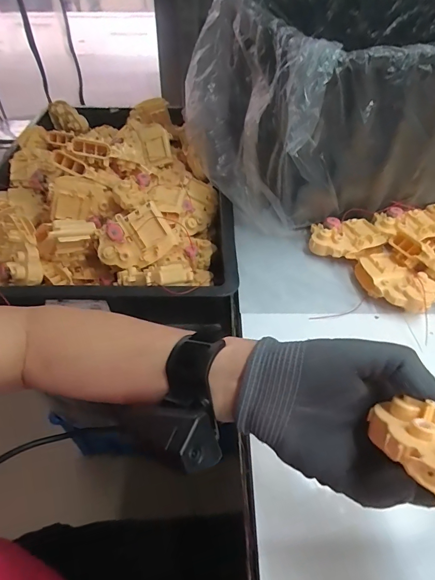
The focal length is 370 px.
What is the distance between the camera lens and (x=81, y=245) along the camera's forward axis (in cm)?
48.8

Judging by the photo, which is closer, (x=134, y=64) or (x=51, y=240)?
(x=51, y=240)

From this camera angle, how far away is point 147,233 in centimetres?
47.1

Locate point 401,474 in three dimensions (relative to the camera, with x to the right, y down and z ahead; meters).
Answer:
(0.095, 0.095, 0.192)

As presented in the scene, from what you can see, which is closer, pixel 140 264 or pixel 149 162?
pixel 140 264

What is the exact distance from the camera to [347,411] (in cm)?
23.1

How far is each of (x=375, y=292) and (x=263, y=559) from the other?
0.988 ft

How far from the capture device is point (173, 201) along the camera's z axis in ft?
1.670

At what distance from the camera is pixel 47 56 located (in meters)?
2.135

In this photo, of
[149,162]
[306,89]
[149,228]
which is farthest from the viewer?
[149,162]

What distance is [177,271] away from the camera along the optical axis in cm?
46.5

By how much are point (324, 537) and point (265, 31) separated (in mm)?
530

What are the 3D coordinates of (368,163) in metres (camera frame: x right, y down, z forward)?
(0.187, -0.157, 0.461)

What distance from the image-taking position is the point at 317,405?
22.8 cm

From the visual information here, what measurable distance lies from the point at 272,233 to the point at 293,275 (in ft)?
0.262

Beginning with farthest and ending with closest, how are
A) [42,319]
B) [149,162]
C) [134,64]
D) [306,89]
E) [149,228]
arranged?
[134,64]
[149,162]
[149,228]
[306,89]
[42,319]

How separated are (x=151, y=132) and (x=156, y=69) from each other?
2.038 m

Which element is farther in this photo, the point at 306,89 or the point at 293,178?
the point at 293,178

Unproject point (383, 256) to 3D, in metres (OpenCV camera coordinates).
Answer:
(0.216, -0.044, 0.483)

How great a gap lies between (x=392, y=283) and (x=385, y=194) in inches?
5.74

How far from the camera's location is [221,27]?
1.854ft

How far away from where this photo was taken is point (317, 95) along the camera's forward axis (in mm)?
380
